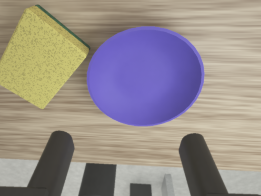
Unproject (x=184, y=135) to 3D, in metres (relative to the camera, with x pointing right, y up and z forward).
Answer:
(0.089, -0.062, 0.295)

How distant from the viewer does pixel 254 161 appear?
1.093ft

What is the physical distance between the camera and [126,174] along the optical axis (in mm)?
1692

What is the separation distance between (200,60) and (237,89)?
9.0 centimetres

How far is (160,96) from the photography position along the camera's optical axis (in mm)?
242

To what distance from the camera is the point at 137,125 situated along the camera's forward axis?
24.6 cm

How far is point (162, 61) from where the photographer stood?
21.2 centimetres

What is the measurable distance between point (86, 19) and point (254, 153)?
34.9 centimetres

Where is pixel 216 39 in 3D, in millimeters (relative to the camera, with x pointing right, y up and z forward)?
(95, 65, 200)

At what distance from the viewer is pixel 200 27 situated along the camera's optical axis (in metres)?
0.19

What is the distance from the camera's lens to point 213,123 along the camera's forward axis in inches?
10.94

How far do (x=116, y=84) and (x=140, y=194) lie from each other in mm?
1748

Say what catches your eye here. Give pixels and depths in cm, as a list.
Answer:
- sponge [39,57]: 18.7 cm
- bowl [145,76]: 22.5 cm

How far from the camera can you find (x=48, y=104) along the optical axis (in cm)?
26.1
